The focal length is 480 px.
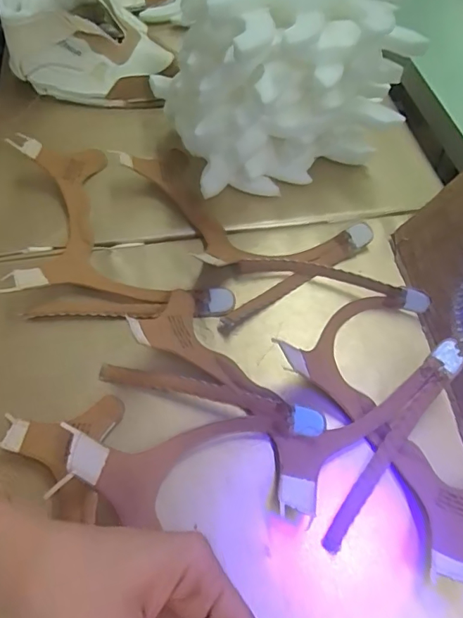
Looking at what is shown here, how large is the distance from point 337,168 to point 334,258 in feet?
0.476

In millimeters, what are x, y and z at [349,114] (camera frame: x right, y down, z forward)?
(121, -200, 483)

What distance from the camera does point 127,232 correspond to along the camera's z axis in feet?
1.674

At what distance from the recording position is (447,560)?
1.063 ft

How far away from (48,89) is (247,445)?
503 millimetres

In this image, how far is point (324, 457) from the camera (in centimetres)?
38.5

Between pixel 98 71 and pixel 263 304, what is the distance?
0.380m

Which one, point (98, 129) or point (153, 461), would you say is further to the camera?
point (98, 129)

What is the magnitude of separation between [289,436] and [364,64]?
36.7cm

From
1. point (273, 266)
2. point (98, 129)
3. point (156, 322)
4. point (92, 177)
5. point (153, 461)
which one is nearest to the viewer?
point (153, 461)

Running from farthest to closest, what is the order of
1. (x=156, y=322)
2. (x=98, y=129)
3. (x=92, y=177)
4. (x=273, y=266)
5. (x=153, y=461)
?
(x=98, y=129) → (x=92, y=177) → (x=273, y=266) → (x=156, y=322) → (x=153, y=461)

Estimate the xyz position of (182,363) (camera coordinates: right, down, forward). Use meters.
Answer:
(-0.041, 0.046, 0.415)

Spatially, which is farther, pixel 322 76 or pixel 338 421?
pixel 322 76

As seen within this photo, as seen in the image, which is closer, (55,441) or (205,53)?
(55,441)

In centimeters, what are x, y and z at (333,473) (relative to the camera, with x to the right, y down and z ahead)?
(8.0, 12.7, 38.0)

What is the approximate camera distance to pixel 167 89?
57.6 centimetres

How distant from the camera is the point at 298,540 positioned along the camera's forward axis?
35.7cm

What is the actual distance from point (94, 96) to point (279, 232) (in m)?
0.306

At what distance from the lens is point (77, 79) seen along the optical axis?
59.5 centimetres

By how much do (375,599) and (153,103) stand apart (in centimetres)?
56.9

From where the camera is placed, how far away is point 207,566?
0.736 feet

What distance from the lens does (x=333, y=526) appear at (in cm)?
35.7

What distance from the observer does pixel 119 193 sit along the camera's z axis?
54.5 centimetres
